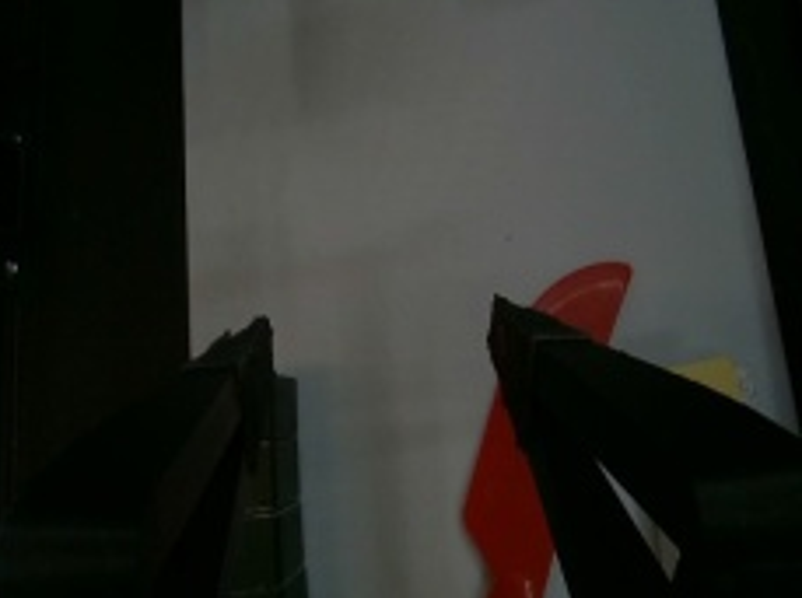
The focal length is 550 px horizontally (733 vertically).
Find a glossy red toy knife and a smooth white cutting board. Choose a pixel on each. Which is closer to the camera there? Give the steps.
Glossy red toy knife: at (506, 512), depth ≈ 25.4 cm
Smooth white cutting board: at (418, 92), depth ≈ 29.8 cm
Depths: 25.4 < 29.8
Closer: glossy red toy knife
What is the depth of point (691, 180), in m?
0.270
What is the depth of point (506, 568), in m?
0.249
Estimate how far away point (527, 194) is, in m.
0.280
